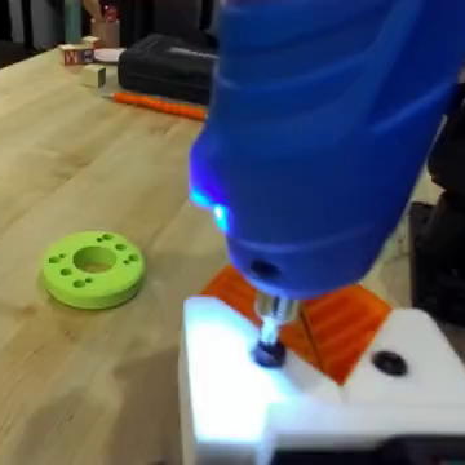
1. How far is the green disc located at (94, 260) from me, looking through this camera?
426 millimetres
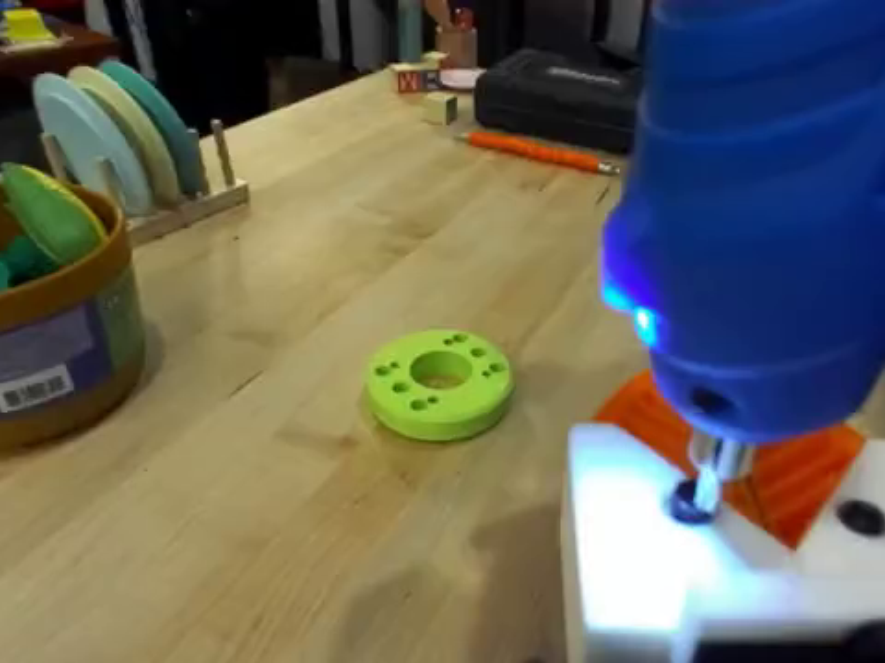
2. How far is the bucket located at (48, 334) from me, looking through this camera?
331 millimetres
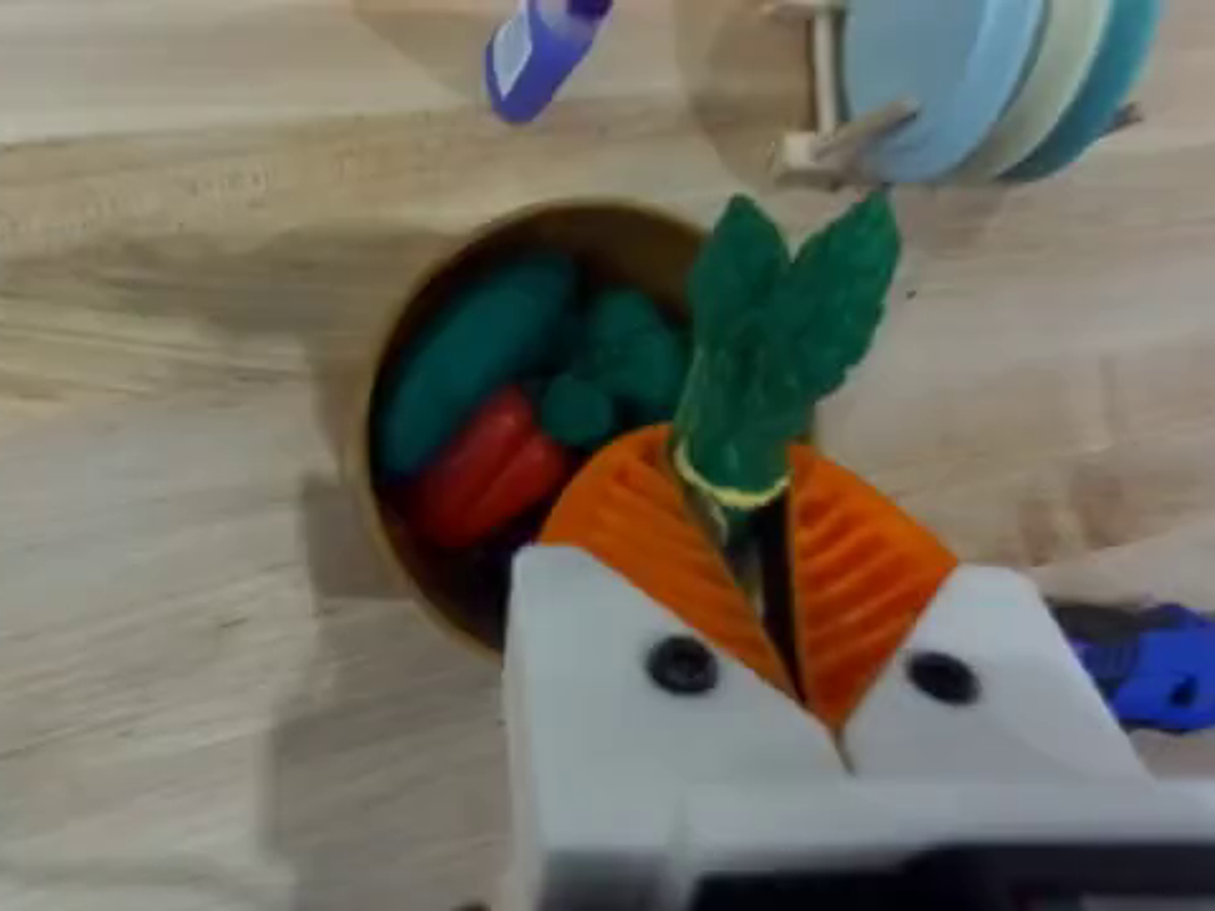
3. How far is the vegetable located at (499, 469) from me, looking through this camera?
292 millimetres
